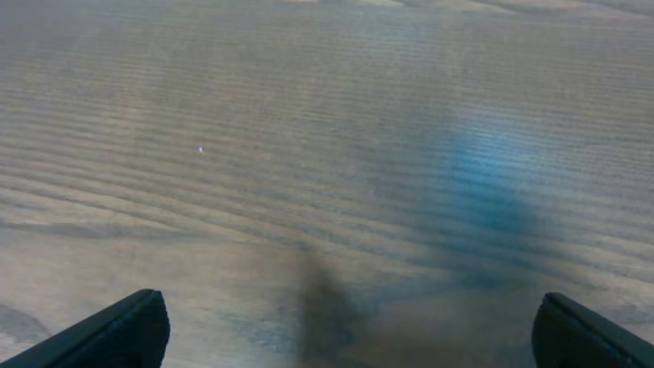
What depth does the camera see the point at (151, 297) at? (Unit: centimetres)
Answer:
9.3 cm.
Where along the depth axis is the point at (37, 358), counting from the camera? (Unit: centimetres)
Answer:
6.5 cm.
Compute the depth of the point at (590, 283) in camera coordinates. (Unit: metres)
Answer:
0.173 m.
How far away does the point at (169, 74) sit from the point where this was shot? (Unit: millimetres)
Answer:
265 mm.
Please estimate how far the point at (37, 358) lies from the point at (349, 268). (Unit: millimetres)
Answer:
138 mm.
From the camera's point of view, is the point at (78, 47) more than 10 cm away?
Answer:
Yes.
